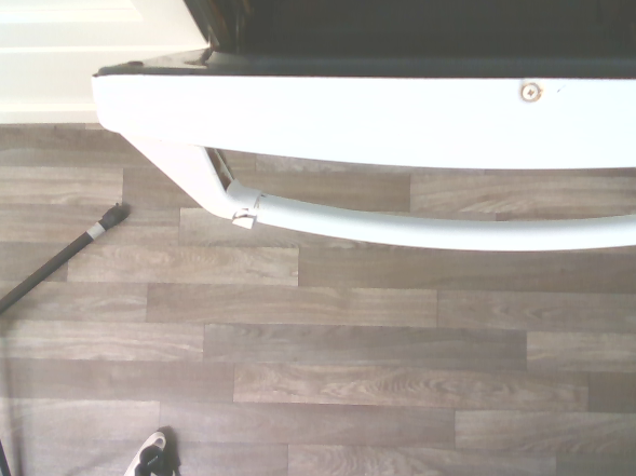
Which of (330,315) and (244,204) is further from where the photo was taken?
(330,315)

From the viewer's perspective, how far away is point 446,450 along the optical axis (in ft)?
3.598

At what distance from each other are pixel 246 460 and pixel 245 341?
0.197m

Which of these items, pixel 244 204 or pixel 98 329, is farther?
pixel 98 329

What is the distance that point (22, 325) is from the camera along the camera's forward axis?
1.134 meters

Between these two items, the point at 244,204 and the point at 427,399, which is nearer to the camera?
the point at 244,204

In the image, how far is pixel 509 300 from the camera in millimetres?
1111

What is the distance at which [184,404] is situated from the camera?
111.4 centimetres

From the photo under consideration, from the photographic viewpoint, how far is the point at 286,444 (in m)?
1.105

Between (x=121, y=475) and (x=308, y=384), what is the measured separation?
34.6 cm

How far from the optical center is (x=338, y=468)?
1.100 meters

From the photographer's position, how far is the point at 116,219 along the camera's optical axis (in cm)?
112.5

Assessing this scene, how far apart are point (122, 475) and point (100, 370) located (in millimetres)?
178

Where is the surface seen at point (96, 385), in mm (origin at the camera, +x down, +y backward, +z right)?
(251, -1121, -375)

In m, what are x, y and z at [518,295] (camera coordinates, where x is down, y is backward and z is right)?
(0.097, -1.111, 0.340)

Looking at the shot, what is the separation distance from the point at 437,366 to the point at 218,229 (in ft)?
1.449

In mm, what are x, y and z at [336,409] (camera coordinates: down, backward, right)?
(290, -1106, 31)

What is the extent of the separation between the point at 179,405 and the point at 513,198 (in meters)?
0.669

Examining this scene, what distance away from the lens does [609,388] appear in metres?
1.096

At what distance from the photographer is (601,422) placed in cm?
109.2

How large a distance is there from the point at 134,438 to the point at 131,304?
224 millimetres
